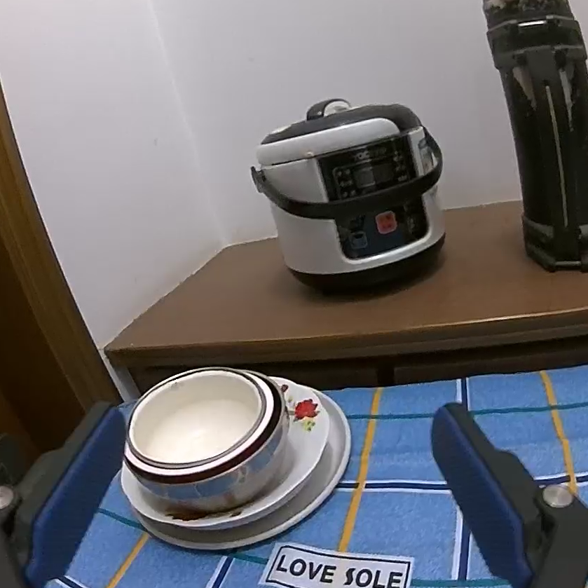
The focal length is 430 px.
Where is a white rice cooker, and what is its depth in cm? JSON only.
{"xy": [359, 206], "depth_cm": 43.4}
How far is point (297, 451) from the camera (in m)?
0.31
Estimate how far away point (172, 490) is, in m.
0.25
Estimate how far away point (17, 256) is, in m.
0.44
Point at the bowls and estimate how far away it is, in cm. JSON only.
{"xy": [197, 430], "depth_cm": 31.3}
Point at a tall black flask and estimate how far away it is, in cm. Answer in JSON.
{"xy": [555, 129], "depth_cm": 32.7}
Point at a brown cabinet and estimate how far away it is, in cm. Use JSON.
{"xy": [499, 304], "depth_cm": 38.2}
